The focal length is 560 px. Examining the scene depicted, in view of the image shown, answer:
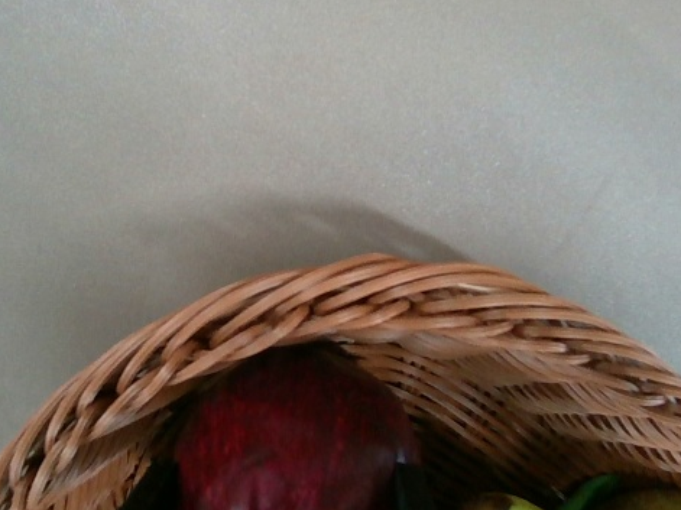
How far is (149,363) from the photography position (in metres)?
0.131

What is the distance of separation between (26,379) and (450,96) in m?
0.180

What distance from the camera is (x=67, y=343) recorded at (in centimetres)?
19.4

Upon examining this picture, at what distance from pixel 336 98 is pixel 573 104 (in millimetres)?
83

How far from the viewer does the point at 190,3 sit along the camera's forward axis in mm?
176

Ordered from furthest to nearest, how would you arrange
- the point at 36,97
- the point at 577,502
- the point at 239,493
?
1. the point at 577,502
2. the point at 36,97
3. the point at 239,493

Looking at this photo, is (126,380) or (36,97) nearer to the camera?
(126,380)

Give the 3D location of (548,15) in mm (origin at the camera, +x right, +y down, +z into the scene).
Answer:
(69, -79, 194)

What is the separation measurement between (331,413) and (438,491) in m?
0.105

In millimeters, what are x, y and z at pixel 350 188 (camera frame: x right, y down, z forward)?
(3, -23, 197)

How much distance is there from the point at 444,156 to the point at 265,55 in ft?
0.226

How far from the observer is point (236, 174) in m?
0.190

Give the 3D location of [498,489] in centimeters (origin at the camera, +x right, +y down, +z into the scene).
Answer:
(6.4, 9.5, 22.3)

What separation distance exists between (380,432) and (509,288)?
5.0cm

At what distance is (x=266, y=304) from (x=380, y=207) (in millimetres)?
84

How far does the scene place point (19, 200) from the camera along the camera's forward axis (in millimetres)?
181

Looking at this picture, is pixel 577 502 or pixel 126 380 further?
pixel 577 502

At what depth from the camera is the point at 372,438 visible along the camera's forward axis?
142 millimetres

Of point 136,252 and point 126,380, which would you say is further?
point 136,252

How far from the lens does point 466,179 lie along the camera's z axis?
0.202 m

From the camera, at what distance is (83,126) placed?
0.588ft

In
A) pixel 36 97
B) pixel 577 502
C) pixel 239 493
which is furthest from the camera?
pixel 577 502

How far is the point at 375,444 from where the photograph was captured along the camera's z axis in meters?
0.141
